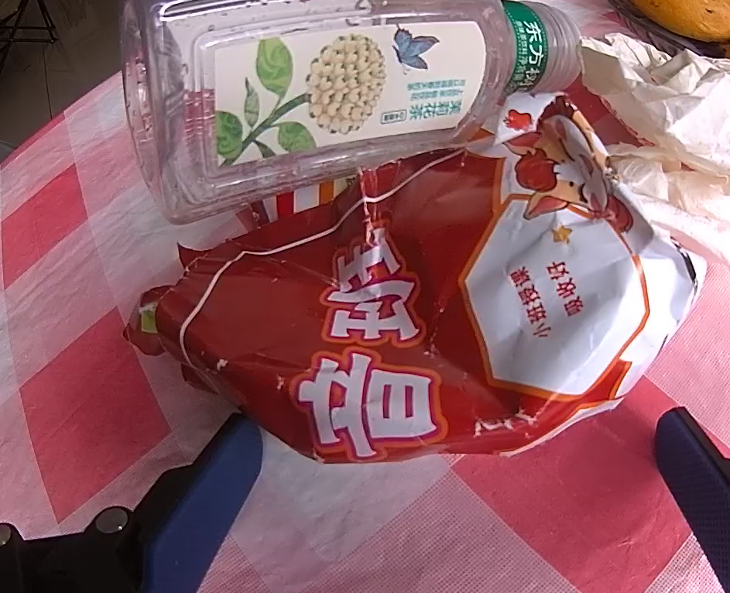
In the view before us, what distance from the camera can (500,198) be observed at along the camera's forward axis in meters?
0.087

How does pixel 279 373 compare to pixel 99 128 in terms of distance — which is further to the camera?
pixel 99 128

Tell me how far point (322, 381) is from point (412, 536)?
4.1 cm

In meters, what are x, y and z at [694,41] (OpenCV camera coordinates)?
(0.155, -0.128, 0.168)

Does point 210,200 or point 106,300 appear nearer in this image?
point 210,200

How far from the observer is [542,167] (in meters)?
0.085

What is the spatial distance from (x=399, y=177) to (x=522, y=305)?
4.4cm

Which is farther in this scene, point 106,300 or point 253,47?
point 106,300

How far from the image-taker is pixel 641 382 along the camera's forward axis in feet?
0.332

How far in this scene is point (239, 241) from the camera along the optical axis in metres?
0.113

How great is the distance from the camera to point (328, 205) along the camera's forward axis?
11.3 cm

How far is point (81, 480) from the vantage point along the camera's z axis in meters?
0.114

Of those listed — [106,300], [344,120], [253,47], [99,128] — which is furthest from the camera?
[99,128]

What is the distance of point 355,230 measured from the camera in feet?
0.344

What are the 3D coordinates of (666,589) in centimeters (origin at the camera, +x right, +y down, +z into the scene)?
(6.1, 6.5, 7.3)

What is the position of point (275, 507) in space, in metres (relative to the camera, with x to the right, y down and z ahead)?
(-0.023, 0.049, 0.103)

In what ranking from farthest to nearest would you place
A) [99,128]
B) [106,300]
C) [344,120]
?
[99,128] > [106,300] > [344,120]

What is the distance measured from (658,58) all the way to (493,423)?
0.145m

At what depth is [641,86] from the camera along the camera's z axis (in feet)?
0.278

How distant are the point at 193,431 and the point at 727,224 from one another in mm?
154

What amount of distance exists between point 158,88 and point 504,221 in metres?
0.070

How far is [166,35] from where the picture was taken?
72 millimetres
